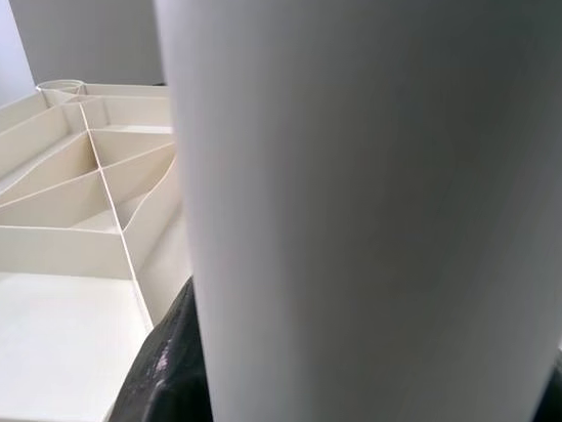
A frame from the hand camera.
What depth would a depth sensor at the camera report for point 275,219 in centimetres?
Answer:
4.6 centimetres
In this picture, how far from the camera is point 217,421 in centimetres?
Answer:
6.2 centimetres
Need depth of point 250,13 from the camera. Report lengths in centimetres.
Answer:
3.9 centimetres
Tell me how far into the scene point 428,180 sits, measured from the camera. Report lengths in centimetres.
Answer:
4.2 centimetres
Measure point 217,421 to point 549,42, straight line. Report lengths in centimetres.
Answer:
6.4 centimetres
is the camera less than 5 centimetres away from point 510,48
Answer:
Yes
